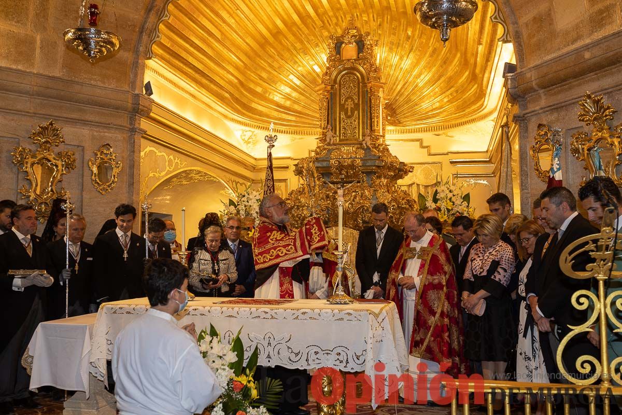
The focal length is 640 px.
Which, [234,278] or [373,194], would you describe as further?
[373,194]

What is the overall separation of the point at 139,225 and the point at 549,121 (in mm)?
5320

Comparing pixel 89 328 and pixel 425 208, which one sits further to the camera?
pixel 425 208

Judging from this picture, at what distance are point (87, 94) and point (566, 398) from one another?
644 cm

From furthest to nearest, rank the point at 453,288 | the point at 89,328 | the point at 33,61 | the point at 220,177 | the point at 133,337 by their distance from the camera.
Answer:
the point at 220,177 → the point at 33,61 → the point at 453,288 → the point at 89,328 → the point at 133,337

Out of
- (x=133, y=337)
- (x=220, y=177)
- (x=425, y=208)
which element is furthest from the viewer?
(x=220, y=177)

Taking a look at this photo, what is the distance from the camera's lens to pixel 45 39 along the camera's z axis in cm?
714

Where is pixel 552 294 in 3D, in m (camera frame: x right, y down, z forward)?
(1.38, 0.50, 3.66)

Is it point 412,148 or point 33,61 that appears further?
point 412,148

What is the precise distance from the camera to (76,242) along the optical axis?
606cm

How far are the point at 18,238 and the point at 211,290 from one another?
1.68m

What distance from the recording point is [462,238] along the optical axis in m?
5.69

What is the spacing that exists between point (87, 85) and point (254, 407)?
492 cm

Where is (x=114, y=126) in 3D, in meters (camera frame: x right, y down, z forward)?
(-2.32, -0.95, 7.57)

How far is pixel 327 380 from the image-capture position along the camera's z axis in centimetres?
408

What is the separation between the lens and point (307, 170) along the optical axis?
10.3m

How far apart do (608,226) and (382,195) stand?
7.55 metres

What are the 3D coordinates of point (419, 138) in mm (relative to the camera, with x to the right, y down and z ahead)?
(2329, -1491, 13820)

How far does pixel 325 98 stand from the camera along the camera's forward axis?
1078 cm

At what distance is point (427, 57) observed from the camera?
1313 centimetres

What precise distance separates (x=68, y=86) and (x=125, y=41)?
98cm

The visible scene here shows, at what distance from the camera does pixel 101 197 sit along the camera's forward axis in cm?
746

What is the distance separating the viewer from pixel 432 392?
5262 millimetres
